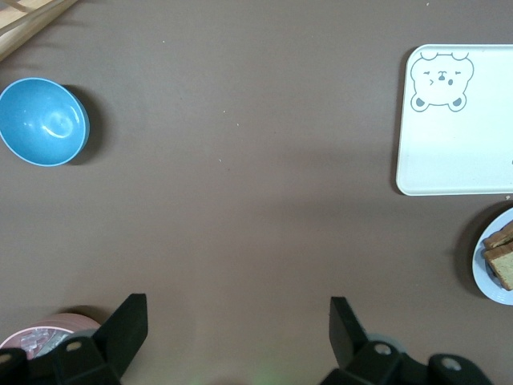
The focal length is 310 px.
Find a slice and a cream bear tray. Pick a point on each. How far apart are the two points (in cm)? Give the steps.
Slice: pixel (499, 257), depth ≈ 56.7 cm
Cream bear tray: pixel (457, 124), depth ≈ 56.9 cm
Offset across the image ≈ 25.6 cm
Depth offset = 56.9 - 56.7 = 0.2 cm
Straight-line distance = √(offset across the image² + depth offset²) = √(25.6² + 0.2²) = 25.6 cm
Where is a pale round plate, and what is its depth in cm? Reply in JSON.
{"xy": [486, 281], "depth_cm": 61.9}
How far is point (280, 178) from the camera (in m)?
0.576
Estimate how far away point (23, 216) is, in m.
0.565
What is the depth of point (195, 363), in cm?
65.6
